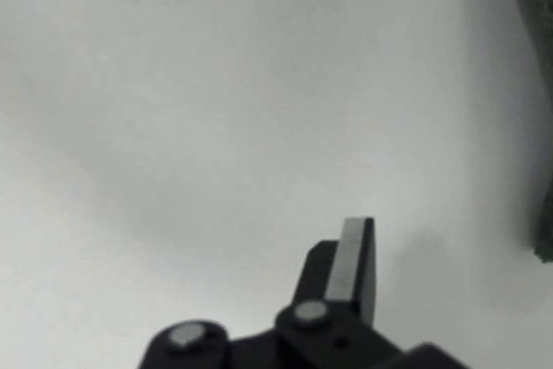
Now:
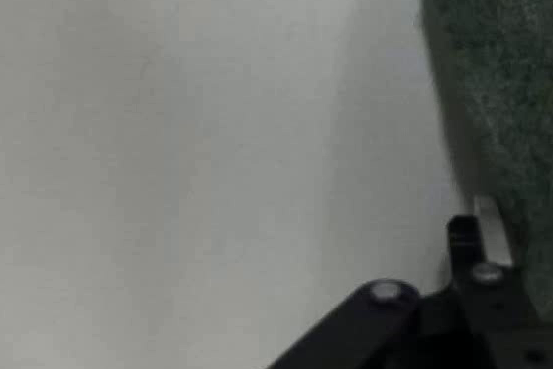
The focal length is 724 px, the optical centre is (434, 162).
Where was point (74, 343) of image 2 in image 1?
[407, 181]
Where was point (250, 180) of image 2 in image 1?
[489, 48]
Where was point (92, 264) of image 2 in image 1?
[408, 127]
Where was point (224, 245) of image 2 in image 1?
[481, 98]
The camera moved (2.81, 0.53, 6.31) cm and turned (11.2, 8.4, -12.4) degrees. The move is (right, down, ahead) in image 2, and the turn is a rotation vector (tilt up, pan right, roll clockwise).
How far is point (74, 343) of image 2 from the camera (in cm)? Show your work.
Same point in image 1: (407, 181)
Lens distortion: small
Without the rotation = (407, 181) rotated by (-11.2, -8.4, 12.4) degrees = (279, 307)
Shift in x = 279 - 74 = 205 px
Pixels from centre = 279 - 434 = -155 px
Depth = (focal length * move right - pixels from centre * move ahead) / shift = (724 * 2.81 - (-155) * 6.31) / 205 = (2034.44 - (-978.05)) / 205 = 3012.49 / 205 = 14.7 cm
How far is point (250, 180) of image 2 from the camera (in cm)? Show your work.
Same point in image 1: (489, 48)
Lens distortion: small
Without the rotation = (489, 48) rotated by (-11.2, -8.4, 12.4) degrees = (391, 193)
Shift in x = 391 - 250 = 141 px
Pixels from centre = 391 - 434 = -43 px
Depth = (focal length * move right - pixels from centre * move ahead) / shift = (724 * 2.81 - (-43) * 6.31) / 141 = (2034.44 - (-271.33)) / 141 = 2305.77 / 141 = 16.4 cm
